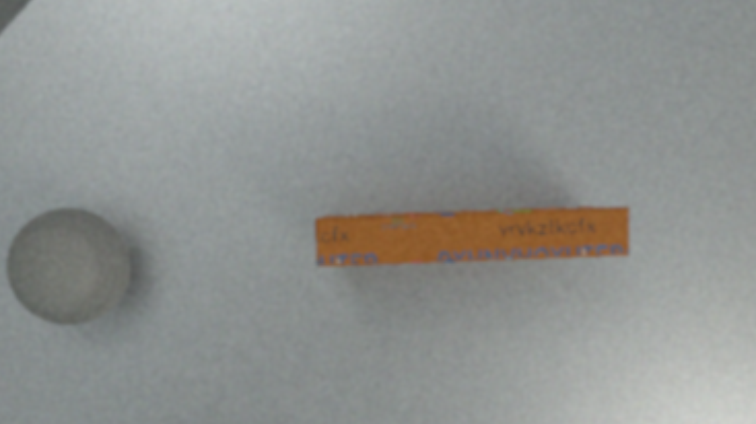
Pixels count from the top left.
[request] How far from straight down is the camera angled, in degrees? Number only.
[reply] 1
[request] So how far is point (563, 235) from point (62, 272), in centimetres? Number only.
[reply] 15.8
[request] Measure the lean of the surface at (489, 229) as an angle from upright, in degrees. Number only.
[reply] 90
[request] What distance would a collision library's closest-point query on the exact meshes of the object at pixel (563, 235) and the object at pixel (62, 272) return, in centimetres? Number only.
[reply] 6.7
